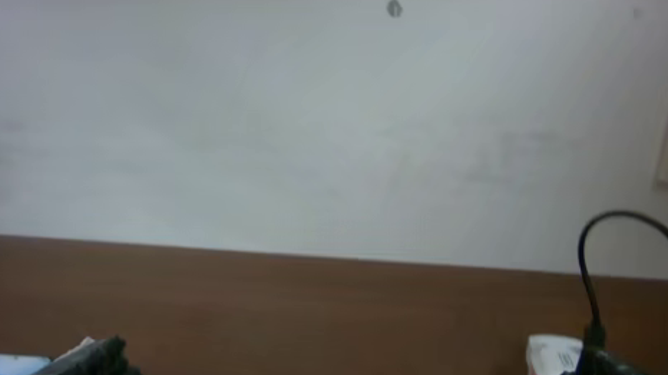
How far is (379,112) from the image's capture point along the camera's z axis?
1.976 ft

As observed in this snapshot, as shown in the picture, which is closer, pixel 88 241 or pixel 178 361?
pixel 178 361

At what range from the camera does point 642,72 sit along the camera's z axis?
544mm

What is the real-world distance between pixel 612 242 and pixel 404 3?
42.0 cm

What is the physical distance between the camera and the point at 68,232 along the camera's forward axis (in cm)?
72.3

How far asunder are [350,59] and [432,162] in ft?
0.558

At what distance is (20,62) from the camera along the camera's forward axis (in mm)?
651

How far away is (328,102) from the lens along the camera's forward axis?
0.607m

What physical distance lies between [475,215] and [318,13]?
0.333 m

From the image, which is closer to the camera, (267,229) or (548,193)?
(548,193)

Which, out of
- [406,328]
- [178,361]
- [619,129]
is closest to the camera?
[178,361]

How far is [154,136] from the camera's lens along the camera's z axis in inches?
25.83

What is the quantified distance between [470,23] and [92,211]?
0.593m

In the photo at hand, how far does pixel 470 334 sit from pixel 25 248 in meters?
0.636

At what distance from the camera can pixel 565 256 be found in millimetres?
626

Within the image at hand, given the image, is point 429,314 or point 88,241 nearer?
point 429,314

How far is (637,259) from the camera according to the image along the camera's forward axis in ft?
2.012

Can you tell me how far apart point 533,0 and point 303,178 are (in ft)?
1.189

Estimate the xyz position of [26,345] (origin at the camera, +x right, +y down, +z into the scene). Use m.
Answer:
(-0.311, 0.161, 0.480)

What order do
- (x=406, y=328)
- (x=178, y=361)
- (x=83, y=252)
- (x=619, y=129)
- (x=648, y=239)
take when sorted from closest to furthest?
(x=178, y=361), (x=406, y=328), (x=619, y=129), (x=648, y=239), (x=83, y=252)

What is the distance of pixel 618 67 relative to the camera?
54.7cm

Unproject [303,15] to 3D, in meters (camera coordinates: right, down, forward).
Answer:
(-0.037, -0.213, 0.579)

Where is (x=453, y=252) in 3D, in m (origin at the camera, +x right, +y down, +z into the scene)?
(0.169, 0.092, 0.647)
